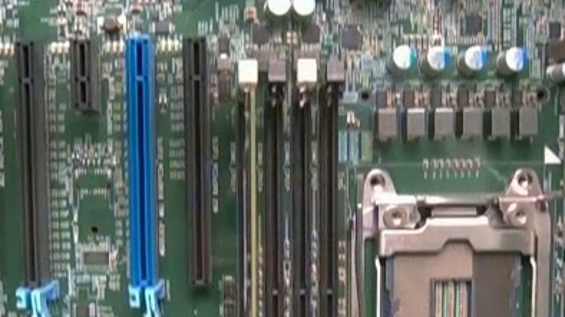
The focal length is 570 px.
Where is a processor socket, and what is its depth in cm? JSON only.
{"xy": [461, 260], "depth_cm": 21.2}
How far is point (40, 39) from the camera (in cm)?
21.1
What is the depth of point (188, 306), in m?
0.217
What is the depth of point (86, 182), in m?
0.215
